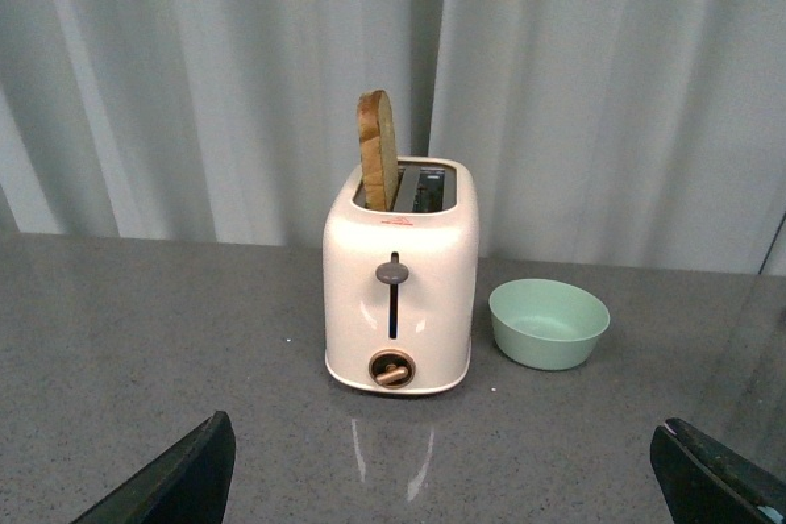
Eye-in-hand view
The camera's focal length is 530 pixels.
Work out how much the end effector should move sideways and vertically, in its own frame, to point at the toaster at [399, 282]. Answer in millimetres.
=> left by 3, then down by 95
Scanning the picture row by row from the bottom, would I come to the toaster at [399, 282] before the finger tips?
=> no
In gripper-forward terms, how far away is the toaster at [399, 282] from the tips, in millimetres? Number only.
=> 267
